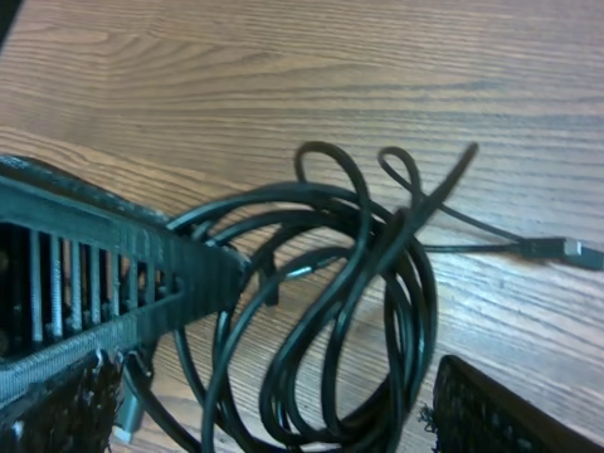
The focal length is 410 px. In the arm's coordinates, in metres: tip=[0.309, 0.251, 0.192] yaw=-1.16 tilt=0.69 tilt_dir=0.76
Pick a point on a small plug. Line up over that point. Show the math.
Small plug: at (578, 253)
Spot straight below the gripper: (361, 334)
Error right in the image ≈ 0.136 m
Error up in the image ≈ 0.052 m
Image right, in the arm's axes = (cos(yaw), sin(yaw)) = (cos(-1.16), sin(-1.16)) = (0.399, -0.917)
Image up, in the arm's axes = (-sin(yaw), cos(yaw)) = (0.917, 0.399)
Move = error right * image right + error up * image up = 0.136 * (0.399, -0.917) + 0.052 * (0.917, 0.399) = (0.102, -0.104) m
Goal = tip + move = (0.309, 0.251) + (0.102, -0.104) = (0.411, 0.147) m
Length of the move = sqrt(0.102^2 + (-0.104)^2) = 0.146 m
Lined up before moving (within 0.02 m)? 0.146 >= 0.02, so no
